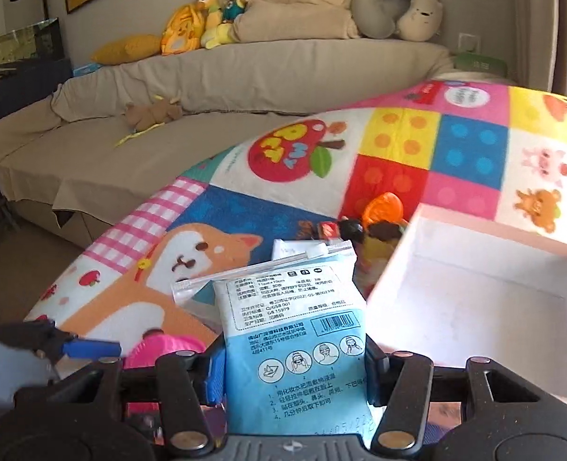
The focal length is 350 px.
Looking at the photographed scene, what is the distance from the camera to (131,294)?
349 millimetres

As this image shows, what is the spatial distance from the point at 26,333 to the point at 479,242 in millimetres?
408

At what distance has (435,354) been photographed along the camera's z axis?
0.832 feet

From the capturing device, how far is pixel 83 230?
1.154 metres

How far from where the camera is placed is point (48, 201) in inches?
46.40

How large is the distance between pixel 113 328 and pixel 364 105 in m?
0.442

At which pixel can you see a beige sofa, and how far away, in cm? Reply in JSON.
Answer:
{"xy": [195, 90], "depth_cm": 130.6}

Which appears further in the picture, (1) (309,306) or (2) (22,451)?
(1) (309,306)

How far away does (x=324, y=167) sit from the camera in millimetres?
449

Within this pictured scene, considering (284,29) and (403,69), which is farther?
(284,29)

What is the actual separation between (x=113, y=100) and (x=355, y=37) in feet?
4.009

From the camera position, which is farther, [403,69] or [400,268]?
[403,69]

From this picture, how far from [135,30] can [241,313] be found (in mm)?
1971

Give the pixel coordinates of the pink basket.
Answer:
(165,345)

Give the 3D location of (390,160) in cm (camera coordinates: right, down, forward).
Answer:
(13.4, -8.9, 42.3)

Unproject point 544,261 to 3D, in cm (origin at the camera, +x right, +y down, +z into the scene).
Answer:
(25.7, 2.6, 27.7)

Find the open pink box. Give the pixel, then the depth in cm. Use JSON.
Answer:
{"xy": [491, 302], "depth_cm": 29.2}

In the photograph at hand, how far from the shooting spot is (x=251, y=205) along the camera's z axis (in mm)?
459

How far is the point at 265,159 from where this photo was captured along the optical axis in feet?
1.581

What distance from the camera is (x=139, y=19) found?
1504 millimetres
